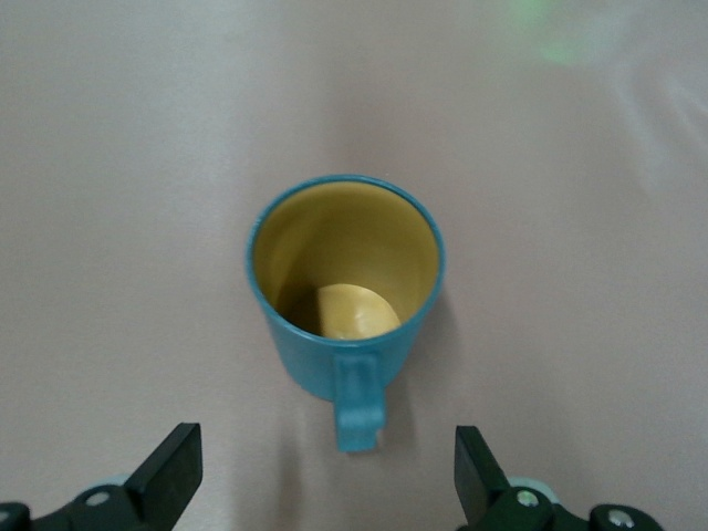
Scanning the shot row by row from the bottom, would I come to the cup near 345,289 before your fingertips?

no

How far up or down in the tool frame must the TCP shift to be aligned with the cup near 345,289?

up: 4.2 cm

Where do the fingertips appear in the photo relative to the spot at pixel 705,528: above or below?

above

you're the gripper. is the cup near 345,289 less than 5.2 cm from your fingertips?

no

